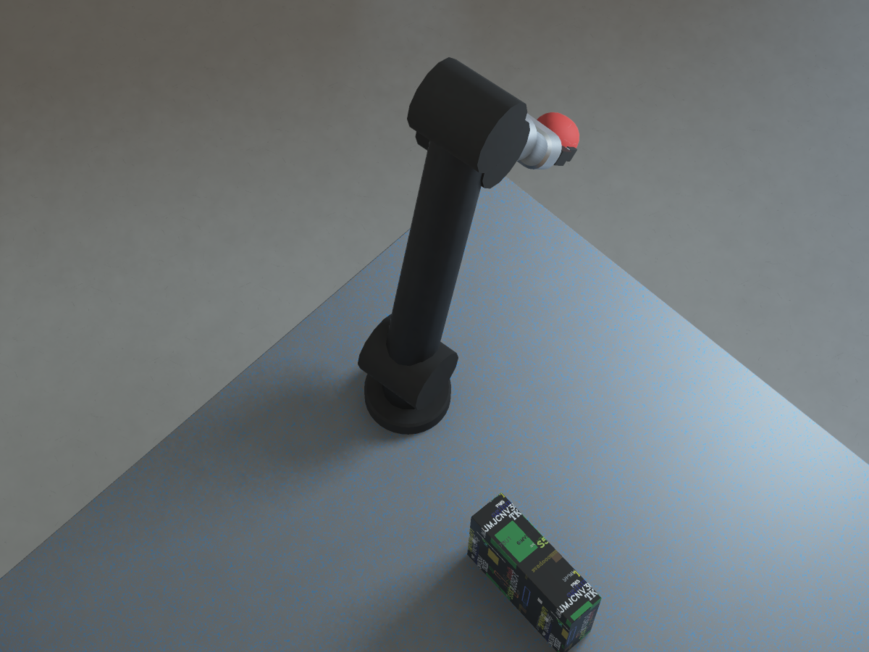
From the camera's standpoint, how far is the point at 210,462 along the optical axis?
2496mm

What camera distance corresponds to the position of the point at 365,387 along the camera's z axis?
8.302 ft

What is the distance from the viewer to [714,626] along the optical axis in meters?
2.381

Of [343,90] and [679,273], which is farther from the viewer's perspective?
[343,90]

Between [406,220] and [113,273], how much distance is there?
717 millimetres

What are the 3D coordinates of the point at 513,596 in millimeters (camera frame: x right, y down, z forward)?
(119, 410, 2366)

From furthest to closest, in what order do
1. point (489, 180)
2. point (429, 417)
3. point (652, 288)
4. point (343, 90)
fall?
point (343, 90) > point (652, 288) > point (429, 417) > point (489, 180)

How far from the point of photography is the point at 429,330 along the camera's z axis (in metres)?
2.333

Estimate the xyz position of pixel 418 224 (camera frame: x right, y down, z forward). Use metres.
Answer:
(-0.022, -0.142, 2.178)

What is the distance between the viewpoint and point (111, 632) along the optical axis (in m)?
2.357

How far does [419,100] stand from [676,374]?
802mm

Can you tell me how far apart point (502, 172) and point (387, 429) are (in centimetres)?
55.2

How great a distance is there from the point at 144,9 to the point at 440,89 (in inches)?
91.00

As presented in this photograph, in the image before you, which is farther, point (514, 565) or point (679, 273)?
point (679, 273)

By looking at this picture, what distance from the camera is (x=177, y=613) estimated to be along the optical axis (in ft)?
7.786

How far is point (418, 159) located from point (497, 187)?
3.805 ft

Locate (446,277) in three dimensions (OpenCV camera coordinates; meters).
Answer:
(0.017, -0.069, 2.246)

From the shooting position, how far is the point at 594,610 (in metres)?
2.266

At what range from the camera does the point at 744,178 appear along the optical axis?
389.4 cm

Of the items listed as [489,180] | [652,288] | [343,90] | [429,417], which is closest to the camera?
[489,180]

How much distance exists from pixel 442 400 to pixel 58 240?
1.583 meters

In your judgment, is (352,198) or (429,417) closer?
(429,417)

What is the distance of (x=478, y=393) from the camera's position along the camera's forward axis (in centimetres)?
256.6
